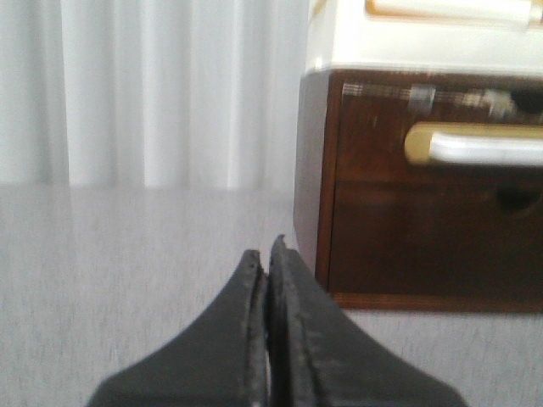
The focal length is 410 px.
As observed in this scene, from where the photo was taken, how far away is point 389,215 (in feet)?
1.20

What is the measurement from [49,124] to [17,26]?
0.563 ft

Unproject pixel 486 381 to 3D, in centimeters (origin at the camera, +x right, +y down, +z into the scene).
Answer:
(15.1, 13.9, 29.5)

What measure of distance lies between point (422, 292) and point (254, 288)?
0.33m

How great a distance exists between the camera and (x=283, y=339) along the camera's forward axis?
3.17 inches

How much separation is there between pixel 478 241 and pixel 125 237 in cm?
40.9

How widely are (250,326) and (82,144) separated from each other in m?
0.80

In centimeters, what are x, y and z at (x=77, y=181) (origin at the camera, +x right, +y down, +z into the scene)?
(-37.2, -0.7, 80.1)

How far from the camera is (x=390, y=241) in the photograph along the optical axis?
37.0cm

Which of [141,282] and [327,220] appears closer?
[327,220]

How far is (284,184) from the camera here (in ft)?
2.66

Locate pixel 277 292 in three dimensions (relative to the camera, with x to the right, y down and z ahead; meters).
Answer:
(0.001, 0.025, 0.098)

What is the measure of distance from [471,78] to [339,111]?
109mm

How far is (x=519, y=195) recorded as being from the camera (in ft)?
1.19

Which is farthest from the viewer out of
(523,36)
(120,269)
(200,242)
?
(200,242)

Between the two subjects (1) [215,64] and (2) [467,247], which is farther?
(1) [215,64]

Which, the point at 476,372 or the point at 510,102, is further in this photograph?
the point at 510,102

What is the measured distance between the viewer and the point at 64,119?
2.527 feet

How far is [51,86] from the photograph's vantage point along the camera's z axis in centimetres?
75.4

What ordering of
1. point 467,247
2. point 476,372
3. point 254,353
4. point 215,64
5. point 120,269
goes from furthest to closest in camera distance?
point 215,64, point 120,269, point 467,247, point 476,372, point 254,353

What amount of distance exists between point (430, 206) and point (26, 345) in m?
0.34

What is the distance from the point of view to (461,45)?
1.113ft

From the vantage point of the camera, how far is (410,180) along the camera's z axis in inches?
14.07
